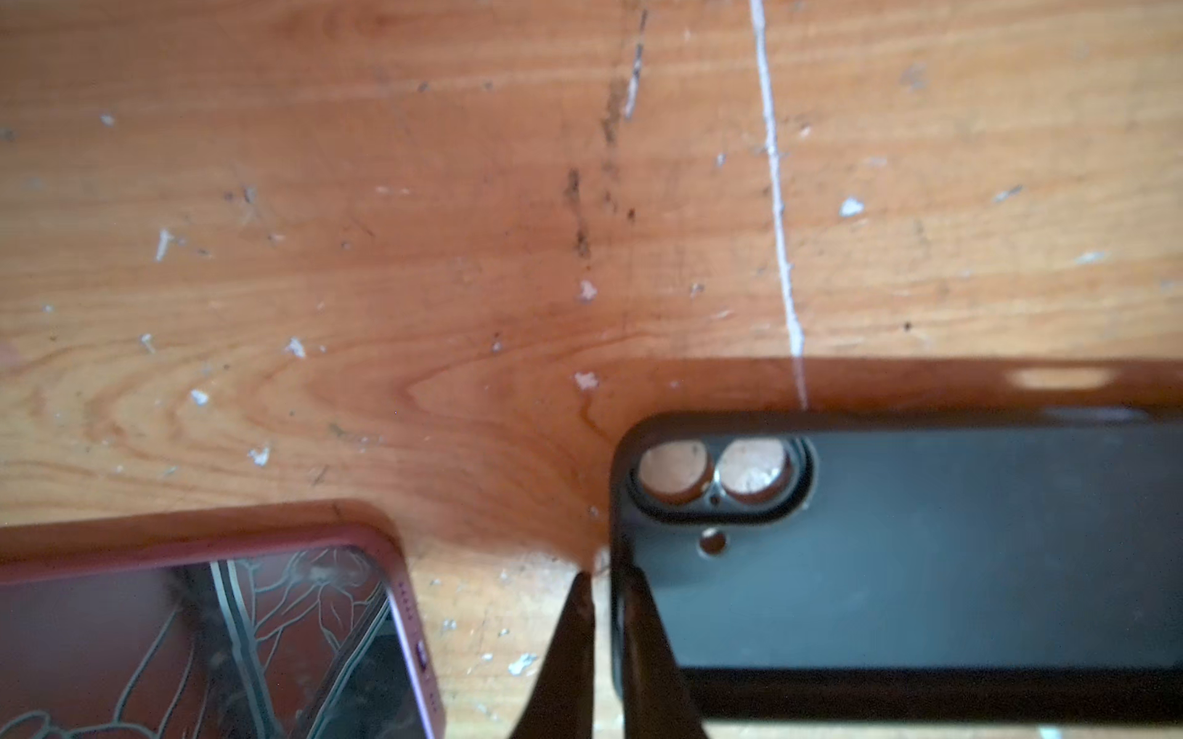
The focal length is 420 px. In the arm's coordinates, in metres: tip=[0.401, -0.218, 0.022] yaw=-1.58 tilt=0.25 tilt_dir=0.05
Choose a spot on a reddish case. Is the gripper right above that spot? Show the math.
Reddish case: pixel (413, 614)
Spot straight below the gripper: (598, 569)
Error right in the picture: about -0.046 m
Error up in the picture: about -0.011 m
Picture right, in the arm's axes = (cos(yaw), sin(yaw)) = (cos(-1.58), sin(-1.58)) = (-0.009, -1.000)
Picture up, in the arm's axes = (-sin(yaw), cos(yaw)) = (1.000, -0.009)
Move = error right * picture right + error up * picture up = -0.046 * (-0.009, -1.000) + (-0.011) * (1.000, -0.009) = (-0.011, 0.046) m
Goal = tip + move = (0.401, -0.218) + (-0.011, 0.046) = (0.390, -0.172) m
Distance to move = sqrt((-0.011)^2 + 0.046^2) = 0.047 m
Lined up (within 0.02 m)? 0.047 >= 0.02, so no
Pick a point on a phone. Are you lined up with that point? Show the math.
Phone: pixel (161, 645)
Spot straight below the gripper: (598, 569)
Error right in the picture: about -0.108 m
Error up in the picture: about -0.017 m
Picture right, in the arm's axes = (cos(yaw), sin(yaw)) = (cos(-1.58), sin(-1.58)) = (-0.009, -1.000)
Picture up, in the arm's axes = (-sin(yaw), cos(yaw)) = (1.000, -0.009)
Move = error right * picture right + error up * picture up = -0.108 * (-0.009, -1.000) + (-0.017) * (1.000, -0.009) = (-0.016, 0.108) m
Goal = tip + move = (0.401, -0.218) + (-0.016, 0.108) = (0.385, -0.110) m
Distance to move = sqrt((-0.016)^2 + 0.108^2) = 0.109 m
Lined up (within 0.02 m)? 0.109 >= 0.02, so no
